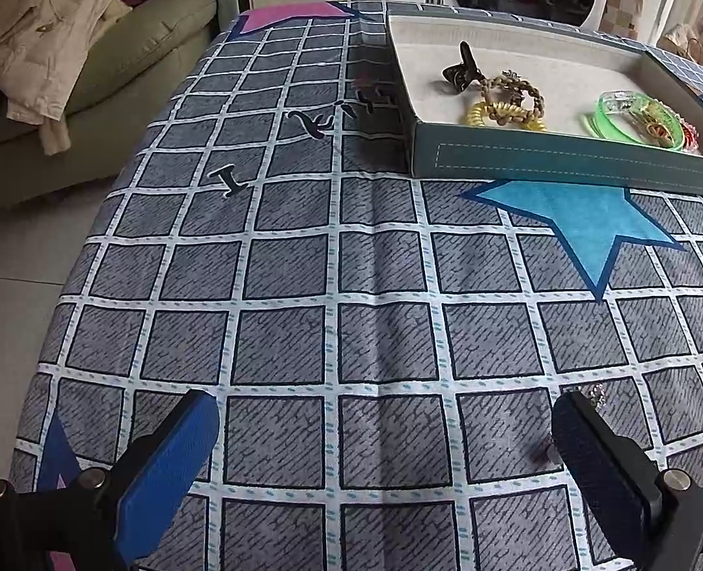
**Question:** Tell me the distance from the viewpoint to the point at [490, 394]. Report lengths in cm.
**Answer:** Around 14.1 centimetres.

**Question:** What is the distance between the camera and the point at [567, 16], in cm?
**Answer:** The depth is 99.1 centimetres.

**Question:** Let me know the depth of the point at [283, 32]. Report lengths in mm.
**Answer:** The camera is 370 millimetres from the point at [283, 32].

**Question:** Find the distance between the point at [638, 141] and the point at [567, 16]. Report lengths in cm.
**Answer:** Close to 121.4 centimetres.

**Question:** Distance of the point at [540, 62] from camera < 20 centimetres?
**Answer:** no

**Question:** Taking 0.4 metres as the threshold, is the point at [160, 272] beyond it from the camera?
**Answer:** no

